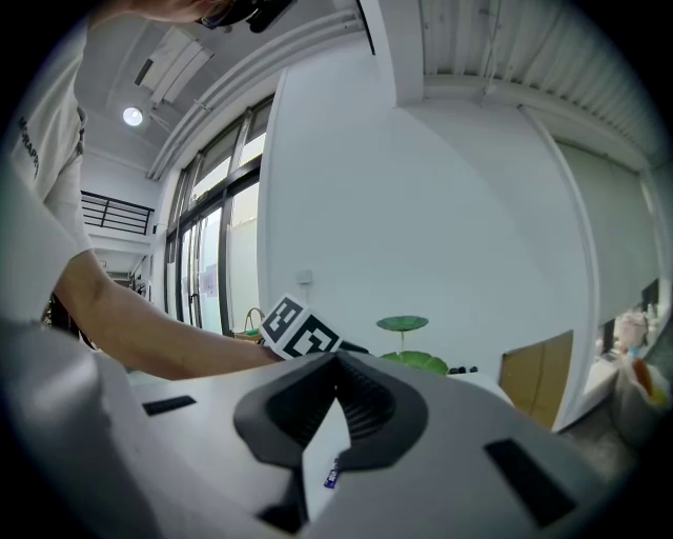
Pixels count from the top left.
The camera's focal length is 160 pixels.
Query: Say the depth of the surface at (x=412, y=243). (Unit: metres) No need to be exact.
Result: 0.74 m
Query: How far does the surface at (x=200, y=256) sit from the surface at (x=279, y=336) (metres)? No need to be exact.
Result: 2.69 m
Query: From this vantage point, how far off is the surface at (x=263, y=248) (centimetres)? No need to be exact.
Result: 104 cm
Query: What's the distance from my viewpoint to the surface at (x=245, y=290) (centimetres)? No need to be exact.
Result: 156 cm
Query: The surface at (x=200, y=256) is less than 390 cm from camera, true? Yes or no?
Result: Yes
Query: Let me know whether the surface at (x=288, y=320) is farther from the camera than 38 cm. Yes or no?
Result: No
